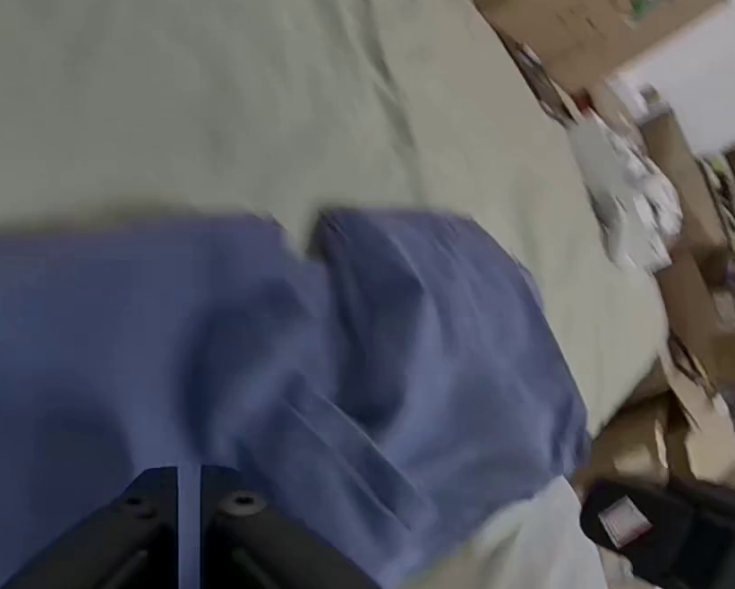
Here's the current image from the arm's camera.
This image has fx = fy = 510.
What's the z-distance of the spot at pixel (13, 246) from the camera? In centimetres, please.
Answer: About 12.8cm.
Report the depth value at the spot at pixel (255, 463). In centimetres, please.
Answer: Its depth is about 16.9cm.
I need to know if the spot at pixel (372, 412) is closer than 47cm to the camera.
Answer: Yes
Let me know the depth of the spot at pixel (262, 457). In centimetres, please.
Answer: It's about 17.0cm away.
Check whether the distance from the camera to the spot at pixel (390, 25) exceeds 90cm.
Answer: No
